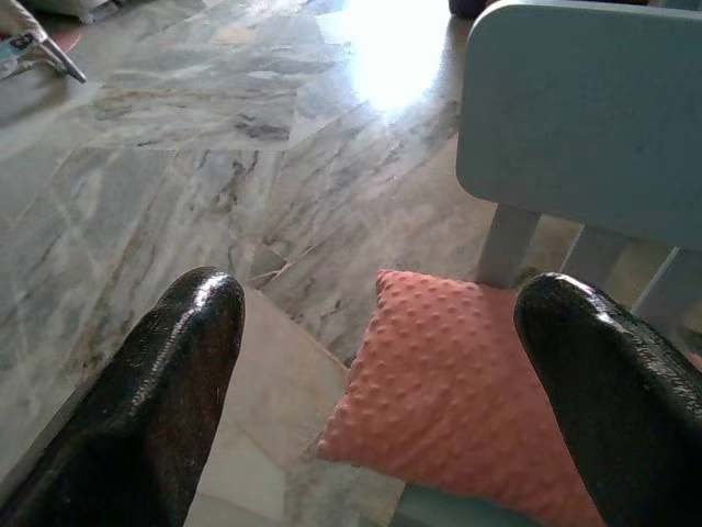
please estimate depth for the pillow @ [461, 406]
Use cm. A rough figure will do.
43 centimetres.
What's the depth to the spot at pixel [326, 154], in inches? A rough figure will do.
49 inches.
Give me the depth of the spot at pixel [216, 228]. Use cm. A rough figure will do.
107 centimetres.
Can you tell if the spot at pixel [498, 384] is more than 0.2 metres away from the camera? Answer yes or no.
Yes.
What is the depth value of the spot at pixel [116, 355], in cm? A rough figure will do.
7 centimetres.
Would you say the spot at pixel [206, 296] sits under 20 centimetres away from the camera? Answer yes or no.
Yes.
